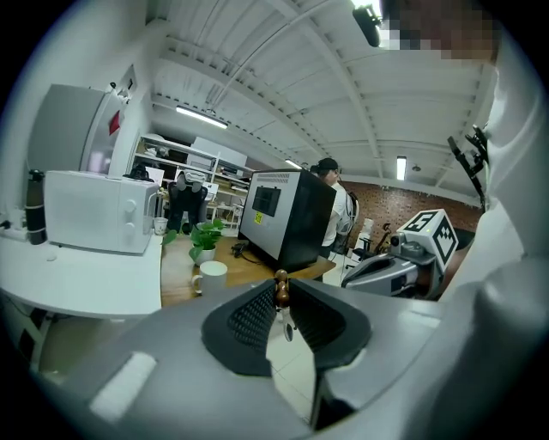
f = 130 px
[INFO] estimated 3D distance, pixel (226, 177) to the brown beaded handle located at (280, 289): 3.60 m
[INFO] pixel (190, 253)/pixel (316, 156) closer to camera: pixel (190, 253)
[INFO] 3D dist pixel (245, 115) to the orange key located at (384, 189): can't see any orange key
